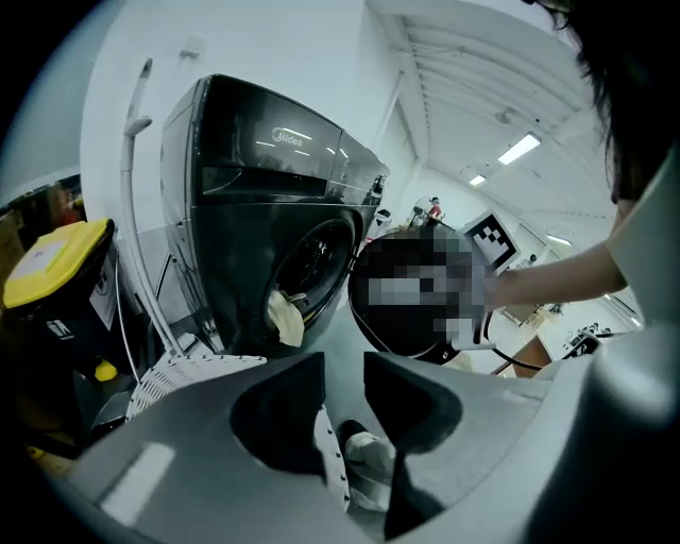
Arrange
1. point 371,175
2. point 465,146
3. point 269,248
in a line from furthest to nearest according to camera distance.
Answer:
point 465,146 → point 371,175 → point 269,248

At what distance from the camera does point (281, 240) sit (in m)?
0.251

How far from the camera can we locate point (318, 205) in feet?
0.892

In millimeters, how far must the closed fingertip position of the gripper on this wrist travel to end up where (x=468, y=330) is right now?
144

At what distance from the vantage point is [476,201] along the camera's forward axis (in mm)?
3858

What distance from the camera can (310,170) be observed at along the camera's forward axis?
0.213m

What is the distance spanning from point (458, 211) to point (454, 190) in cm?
70.4

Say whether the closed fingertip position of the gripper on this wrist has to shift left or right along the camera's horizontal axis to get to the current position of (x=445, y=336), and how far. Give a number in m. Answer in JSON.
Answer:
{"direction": "right", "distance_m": 0.123}

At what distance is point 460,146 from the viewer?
2.471 m

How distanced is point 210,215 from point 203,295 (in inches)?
4.81

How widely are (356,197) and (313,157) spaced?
185 millimetres

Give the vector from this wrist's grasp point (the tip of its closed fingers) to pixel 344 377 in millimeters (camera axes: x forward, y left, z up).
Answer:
(589, -7, -445)

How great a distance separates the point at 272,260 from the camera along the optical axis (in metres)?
0.262

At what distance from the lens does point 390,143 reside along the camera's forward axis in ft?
7.352

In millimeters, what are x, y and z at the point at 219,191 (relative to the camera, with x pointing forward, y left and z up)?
(133, 128, 88)

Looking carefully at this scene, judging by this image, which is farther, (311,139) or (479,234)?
(311,139)

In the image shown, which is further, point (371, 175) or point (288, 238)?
point (371, 175)

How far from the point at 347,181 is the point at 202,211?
0.267 metres

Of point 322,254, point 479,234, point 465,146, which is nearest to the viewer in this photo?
point 479,234

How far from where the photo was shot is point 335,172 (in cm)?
25.6

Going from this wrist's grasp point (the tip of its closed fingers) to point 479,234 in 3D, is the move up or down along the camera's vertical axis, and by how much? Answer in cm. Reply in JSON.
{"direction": "up", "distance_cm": 9.7}

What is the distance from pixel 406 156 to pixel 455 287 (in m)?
4.451

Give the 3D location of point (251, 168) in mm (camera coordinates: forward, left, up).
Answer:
(145, 101, 120)

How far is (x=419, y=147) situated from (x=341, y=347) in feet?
16.172

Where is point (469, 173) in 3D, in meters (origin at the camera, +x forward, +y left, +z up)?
(3.330, -3.573, 2.855)

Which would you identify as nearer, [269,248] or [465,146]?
[269,248]

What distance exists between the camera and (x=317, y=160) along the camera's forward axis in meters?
0.210
